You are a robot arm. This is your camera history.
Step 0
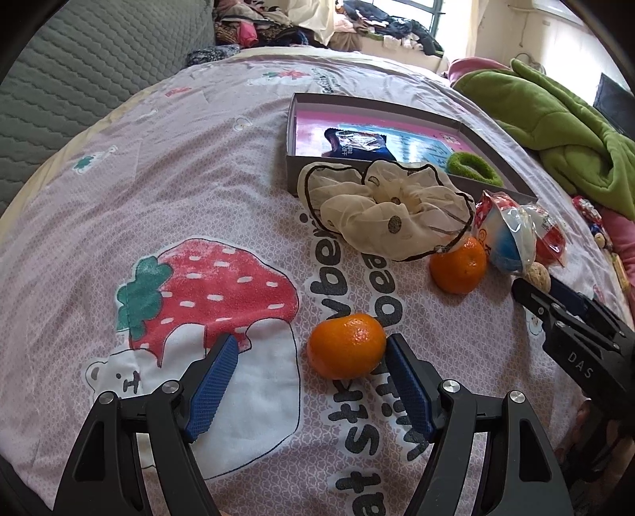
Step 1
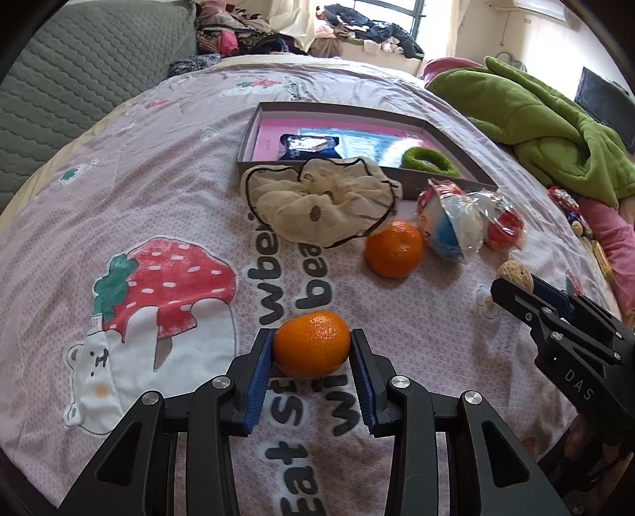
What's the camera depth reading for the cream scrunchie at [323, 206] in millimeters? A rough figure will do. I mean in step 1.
Somewhere near 139 millimeters.
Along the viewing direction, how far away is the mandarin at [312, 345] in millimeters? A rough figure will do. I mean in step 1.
Close to 101 millimeters.
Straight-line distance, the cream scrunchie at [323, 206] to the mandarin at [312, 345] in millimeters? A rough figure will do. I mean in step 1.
Just about 79 millimeters.
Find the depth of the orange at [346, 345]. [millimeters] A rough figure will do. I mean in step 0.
The orange at [346, 345] sits about 102 millimeters away.
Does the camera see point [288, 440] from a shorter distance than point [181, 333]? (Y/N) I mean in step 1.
Y
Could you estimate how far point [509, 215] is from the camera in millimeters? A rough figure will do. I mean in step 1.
Depth: 164 millimeters.
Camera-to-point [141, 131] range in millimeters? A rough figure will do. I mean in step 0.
263 millimeters, roughly.
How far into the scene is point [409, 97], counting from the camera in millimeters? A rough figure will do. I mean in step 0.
Somewhere near 442 millimeters.
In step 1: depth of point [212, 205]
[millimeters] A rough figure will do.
About 195 millimeters from the camera.
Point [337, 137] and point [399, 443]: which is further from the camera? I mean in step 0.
It would be point [337, 137].
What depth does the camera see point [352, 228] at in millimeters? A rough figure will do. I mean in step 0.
It's roughly 126 millimeters from the lens.
